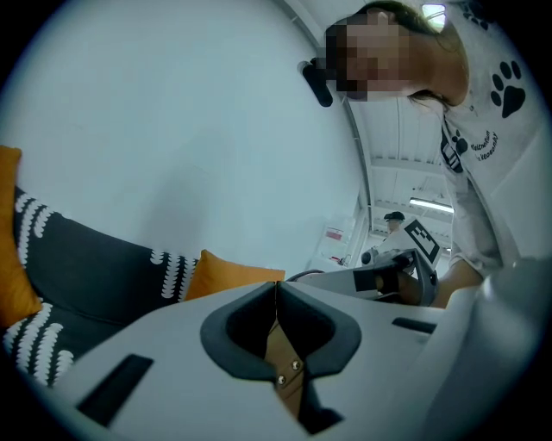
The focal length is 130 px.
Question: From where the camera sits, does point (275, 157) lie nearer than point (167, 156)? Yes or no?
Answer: no

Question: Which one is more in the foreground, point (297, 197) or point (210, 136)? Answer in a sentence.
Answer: Depth-wise, of point (297, 197) and point (210, 136), the nearer is point (210, 136).

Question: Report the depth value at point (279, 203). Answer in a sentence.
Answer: The camera sees point (279, 203) at a depth of 33.2 inches.

